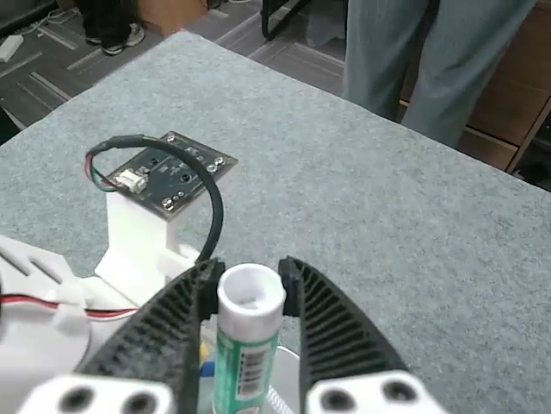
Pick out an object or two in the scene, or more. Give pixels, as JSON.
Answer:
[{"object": "glue stick", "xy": [245, 346]}]

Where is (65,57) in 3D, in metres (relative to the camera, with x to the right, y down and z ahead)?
(-0.928, -0.660, 1.774)

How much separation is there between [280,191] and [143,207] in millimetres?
338

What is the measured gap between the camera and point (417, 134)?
51.3 centimetres

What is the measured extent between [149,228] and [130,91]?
1.730 feet

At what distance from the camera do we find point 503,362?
348mm

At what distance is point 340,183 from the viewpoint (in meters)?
0.478

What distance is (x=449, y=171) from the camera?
47.5 cm

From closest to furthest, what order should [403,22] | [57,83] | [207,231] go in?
[207,231] < [403,22] < [57,83]

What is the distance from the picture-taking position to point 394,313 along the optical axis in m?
0.382

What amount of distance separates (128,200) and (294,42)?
1.664m

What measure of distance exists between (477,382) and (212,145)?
399 millimetres

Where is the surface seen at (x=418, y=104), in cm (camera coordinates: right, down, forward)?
(30.8, -20.4, 81.2)

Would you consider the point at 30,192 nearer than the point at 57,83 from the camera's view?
Yes

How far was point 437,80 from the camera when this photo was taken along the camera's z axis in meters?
0.755

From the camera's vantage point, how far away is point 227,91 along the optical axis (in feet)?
1.946

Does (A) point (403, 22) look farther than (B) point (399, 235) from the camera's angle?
Yes

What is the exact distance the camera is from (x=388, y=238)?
429 mm
